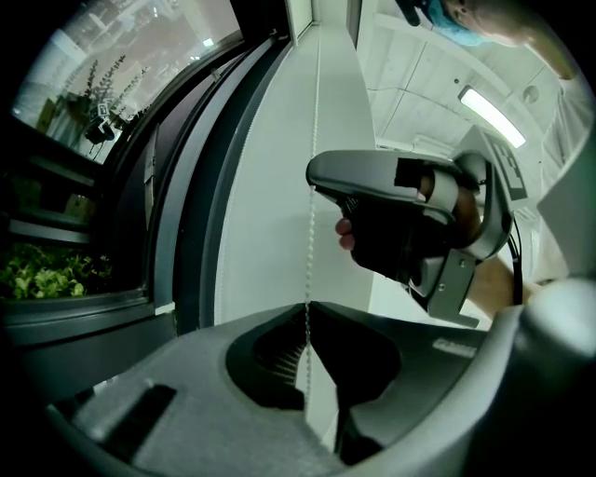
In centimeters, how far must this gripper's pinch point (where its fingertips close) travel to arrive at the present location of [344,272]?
8.5

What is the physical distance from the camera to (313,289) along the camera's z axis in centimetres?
18.0

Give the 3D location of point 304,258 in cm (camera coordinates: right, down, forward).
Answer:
(0.4, 2.9, 19.3)

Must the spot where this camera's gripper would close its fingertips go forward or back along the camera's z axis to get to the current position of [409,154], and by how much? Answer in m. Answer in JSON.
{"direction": "back", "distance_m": 0.046}

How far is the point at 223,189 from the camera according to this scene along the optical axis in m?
0.187

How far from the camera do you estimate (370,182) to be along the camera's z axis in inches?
3.06

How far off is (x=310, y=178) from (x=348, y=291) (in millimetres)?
150

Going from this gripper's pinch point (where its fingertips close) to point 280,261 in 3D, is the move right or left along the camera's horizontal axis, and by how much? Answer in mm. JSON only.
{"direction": "left", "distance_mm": 36}

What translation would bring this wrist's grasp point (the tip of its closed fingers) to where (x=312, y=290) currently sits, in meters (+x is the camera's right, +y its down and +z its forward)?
(0.007, 0.017, 0.070)

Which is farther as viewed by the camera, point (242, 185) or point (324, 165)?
point (242, 185)

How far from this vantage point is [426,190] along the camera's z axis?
0.065 metres

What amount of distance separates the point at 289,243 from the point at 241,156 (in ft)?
0.575

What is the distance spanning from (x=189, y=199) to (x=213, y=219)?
0.180 ft

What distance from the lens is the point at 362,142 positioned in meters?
0.198

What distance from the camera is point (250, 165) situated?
0.214 meters

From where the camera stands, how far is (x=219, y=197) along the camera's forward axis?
18.3 cm

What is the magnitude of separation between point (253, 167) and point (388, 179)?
0.209 meters

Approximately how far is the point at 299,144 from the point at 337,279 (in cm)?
22.3

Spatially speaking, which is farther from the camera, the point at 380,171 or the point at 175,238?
the point at 175,238

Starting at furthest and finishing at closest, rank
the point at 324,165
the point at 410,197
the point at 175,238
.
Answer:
1. the point at 175,238
2. the point at 324,165
3. the point at 410,197

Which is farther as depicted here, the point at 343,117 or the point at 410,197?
the point at 343,117

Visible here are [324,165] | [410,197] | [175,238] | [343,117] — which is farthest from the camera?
[343,117]

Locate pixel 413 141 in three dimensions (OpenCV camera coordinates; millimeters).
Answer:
(1269, -1085, 1134)

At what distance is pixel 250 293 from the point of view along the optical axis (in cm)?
19.4

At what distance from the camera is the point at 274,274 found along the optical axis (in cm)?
19.5

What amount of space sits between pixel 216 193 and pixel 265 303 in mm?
173

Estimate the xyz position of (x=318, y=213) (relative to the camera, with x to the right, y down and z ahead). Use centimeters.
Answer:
(2.5, -3.3, 19.1)
